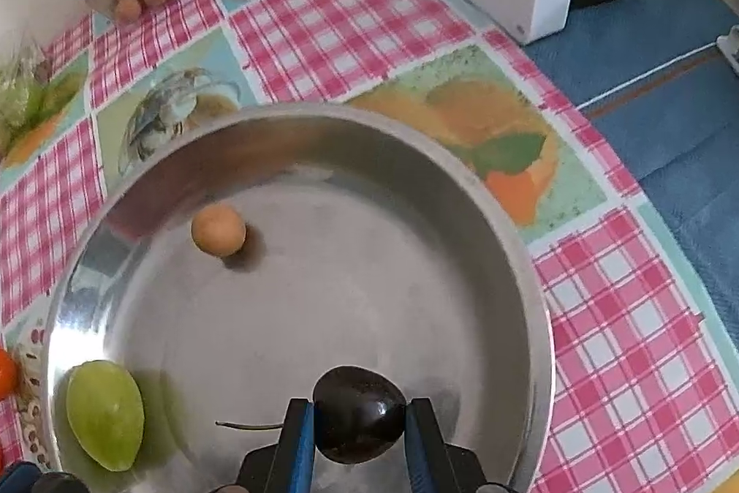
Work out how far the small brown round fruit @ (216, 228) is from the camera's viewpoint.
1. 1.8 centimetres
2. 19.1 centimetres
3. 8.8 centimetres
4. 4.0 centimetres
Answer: 2
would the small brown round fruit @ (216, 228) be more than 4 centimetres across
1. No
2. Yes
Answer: 1
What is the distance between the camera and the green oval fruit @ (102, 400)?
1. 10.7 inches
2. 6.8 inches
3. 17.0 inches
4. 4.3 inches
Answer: 2
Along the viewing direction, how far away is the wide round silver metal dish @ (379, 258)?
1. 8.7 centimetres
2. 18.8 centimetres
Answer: 2
